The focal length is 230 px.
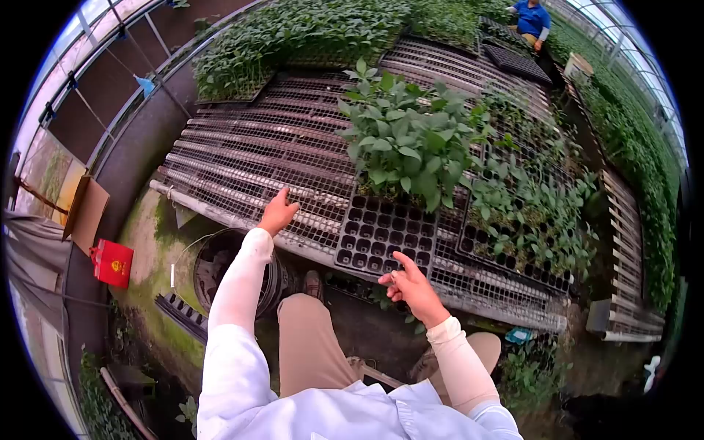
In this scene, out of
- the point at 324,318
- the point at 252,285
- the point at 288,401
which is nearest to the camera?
the point at 288,401

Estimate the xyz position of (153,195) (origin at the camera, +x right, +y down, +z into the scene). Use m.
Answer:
(-1.521, -0.224, 1.222)

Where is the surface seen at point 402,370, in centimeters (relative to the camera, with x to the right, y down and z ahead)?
(20.8, 59.5, 77.0)

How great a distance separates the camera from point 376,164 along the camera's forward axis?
1.775ft

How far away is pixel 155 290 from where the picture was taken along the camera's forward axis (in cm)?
96.3

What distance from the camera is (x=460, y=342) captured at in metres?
0.332

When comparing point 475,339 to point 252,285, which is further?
point 475,339

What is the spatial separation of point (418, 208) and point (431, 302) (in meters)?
0.353

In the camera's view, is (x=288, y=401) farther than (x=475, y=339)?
No

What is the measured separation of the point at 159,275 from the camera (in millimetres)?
1014

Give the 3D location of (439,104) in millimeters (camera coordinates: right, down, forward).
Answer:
(259, -357, 560)

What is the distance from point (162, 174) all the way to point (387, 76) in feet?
4.074

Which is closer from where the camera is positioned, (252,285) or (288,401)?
(288,401)

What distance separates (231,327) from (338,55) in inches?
48.68

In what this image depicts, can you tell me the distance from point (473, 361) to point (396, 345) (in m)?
0.577

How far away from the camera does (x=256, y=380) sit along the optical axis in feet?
0.674

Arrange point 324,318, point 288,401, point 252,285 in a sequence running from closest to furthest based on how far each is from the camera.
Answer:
point 288,401 < point 252,285 < point 324,318

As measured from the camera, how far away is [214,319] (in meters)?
0.276

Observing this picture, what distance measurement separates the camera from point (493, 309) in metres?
0.565

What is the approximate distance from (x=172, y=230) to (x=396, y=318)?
1.418 meters

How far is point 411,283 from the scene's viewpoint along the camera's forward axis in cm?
40.3

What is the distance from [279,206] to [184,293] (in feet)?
3.386

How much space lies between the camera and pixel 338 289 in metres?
0.895
